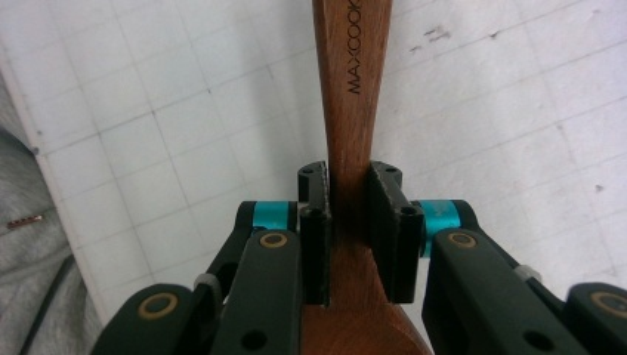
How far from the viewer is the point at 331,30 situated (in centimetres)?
7.7

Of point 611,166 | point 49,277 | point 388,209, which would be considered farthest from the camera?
point 49,277

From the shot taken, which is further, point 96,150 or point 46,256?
point 46,256

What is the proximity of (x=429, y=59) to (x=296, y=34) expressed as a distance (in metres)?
0.050

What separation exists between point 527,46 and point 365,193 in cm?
8.7

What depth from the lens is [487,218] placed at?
11.9 centimetres

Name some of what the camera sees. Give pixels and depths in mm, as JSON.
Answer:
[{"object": "wooden spoon", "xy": [348, 96], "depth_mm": 81}]

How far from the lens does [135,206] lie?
0.125 m

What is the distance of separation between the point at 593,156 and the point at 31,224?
292 mm

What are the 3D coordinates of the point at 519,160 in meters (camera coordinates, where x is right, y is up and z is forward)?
(0.077, 0.006, 0.119)

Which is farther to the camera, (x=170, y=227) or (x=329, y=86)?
(x=170, y=227)

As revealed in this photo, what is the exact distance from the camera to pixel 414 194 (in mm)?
121

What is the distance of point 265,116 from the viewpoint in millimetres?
122

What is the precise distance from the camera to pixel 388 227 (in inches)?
2.90

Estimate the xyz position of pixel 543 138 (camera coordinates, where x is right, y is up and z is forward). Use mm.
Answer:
(85, 14, 118)

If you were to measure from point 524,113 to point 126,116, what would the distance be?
150 millimetres

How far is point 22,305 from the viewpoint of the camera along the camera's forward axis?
0.636 feet

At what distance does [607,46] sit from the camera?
117 mm
